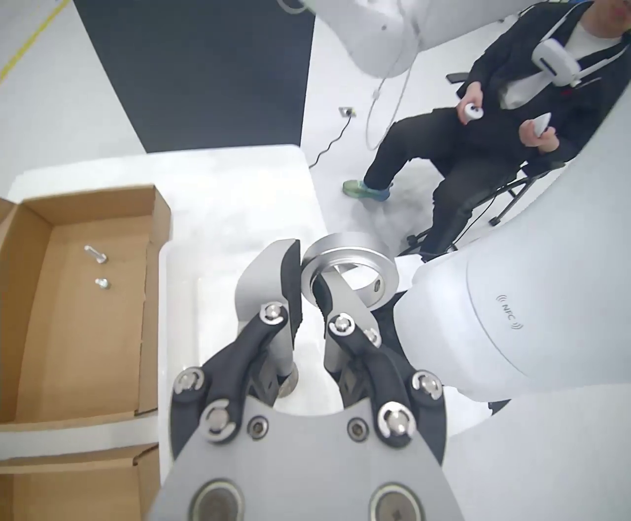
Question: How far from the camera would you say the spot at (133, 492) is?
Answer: 25.1cm.

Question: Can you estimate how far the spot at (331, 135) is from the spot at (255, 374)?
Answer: 187.0cm.

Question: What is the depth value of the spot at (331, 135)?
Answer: 167.4cm.

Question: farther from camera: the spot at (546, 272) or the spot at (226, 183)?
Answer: The spot at (226, 183).

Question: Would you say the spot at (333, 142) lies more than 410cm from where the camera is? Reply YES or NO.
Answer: NO.

